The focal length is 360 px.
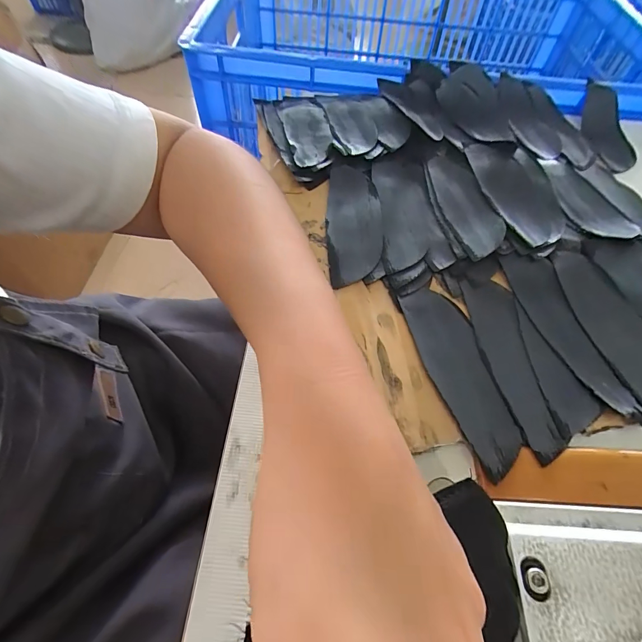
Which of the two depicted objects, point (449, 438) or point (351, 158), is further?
point (351, 158)

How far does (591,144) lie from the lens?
400 millimetres

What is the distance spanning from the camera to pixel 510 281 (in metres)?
0.281

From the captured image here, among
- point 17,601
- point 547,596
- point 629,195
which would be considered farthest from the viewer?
point 629,195

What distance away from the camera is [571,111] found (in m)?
0.458

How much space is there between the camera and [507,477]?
0.206 meters

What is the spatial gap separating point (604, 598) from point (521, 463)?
6.4 centimetres

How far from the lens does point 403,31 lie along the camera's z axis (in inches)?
32.57

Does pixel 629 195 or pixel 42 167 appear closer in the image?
pixel 42 167

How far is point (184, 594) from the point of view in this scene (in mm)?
288

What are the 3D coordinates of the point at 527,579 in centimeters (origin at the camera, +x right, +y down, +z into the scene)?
(9.9, 12.4, 17.2)

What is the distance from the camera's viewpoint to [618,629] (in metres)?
0.159

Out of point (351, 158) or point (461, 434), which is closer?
point (461, 434)

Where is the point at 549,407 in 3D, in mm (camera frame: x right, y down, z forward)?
(145, 55, 228)

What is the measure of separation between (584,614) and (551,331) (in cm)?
16.4

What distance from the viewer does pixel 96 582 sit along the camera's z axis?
29.1cm

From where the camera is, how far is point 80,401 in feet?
0.826

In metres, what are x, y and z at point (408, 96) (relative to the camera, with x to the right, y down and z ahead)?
(0.107, -0.276, 0.440)

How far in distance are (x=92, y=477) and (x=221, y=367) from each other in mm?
169

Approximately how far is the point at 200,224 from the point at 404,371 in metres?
0.155

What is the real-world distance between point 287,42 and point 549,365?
1.028 metres

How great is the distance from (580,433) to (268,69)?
0.480 meters

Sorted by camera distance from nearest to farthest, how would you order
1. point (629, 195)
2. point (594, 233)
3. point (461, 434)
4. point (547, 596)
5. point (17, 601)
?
point (547, 596) → point (461, 434) → point (17, 601) → point (594, 233) → point (629, 195)
